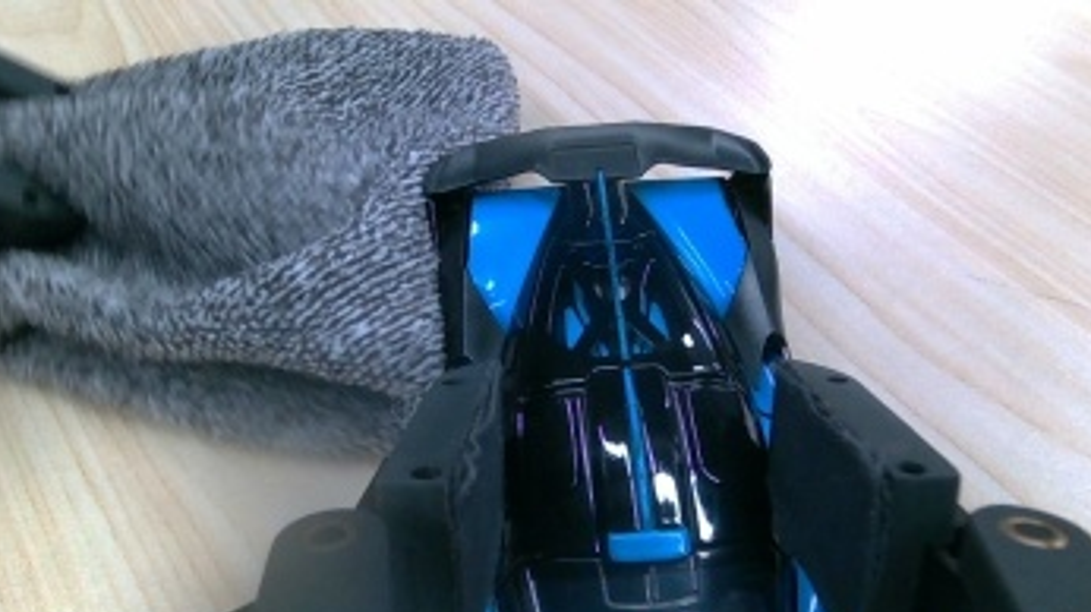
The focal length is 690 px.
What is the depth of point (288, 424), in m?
0.139
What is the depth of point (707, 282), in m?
0.109
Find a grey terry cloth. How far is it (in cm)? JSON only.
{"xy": [234, 307], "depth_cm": 12.7}
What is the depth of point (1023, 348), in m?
0.152
